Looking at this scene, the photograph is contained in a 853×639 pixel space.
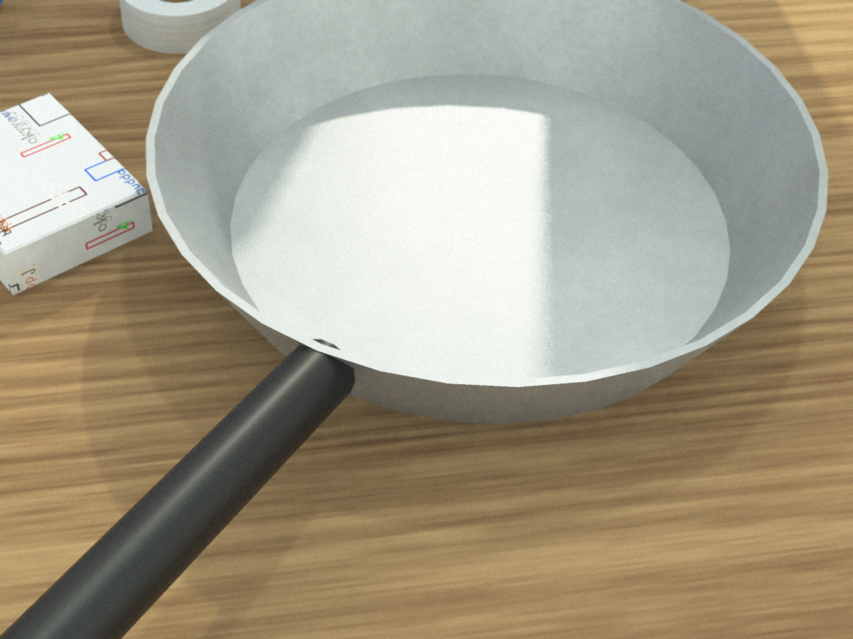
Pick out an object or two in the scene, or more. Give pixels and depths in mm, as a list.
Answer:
- box (60, 195): 549 mm

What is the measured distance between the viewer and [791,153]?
21.89 inches

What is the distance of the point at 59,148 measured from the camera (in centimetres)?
56.8

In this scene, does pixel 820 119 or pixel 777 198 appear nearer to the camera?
pixel 777 198

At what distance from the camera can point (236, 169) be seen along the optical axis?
22.91 inches

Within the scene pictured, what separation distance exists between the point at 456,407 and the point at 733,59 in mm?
197

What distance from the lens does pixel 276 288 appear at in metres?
0.543

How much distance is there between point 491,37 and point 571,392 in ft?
0.697

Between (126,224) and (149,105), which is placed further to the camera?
(149,105)

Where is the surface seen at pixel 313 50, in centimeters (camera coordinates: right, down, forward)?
(-4.5, -10.8, 61.3)

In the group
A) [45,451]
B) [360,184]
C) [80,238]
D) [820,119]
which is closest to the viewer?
[45,451]

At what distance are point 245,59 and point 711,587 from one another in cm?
27.2

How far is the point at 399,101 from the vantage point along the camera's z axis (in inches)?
24.51

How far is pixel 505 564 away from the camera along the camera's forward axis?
468mm

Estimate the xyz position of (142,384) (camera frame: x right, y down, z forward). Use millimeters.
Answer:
(-96, 22, 515)

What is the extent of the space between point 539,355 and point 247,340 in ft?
0.333

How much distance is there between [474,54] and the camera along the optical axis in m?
0.635

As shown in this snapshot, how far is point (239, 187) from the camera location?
0.581 metres
